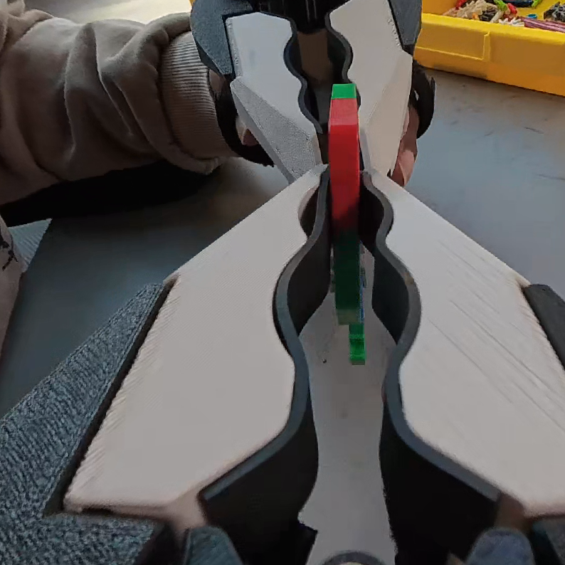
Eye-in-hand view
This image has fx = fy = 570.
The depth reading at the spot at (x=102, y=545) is 6.5 centimeters.
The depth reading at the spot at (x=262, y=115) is 18.9 centimeters.
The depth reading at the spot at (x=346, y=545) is 21.2 centimeters.
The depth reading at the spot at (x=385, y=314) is 11.0 centimeters.
